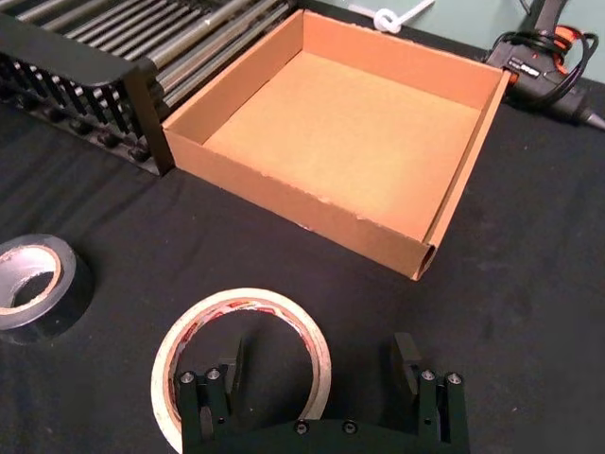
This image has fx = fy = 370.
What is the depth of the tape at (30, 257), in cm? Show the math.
Actual size ≈ 6.0 cm
Edge pixels: (46, 235), (46, 338)
Size in the image = 338 − 235 = 103 px
Depth = focal length × actual size / size in the image = 370 × 6.0 / 103 = 21.6 cm
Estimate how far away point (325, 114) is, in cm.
32.5
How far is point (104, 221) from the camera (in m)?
0.257
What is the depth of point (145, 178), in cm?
28.1
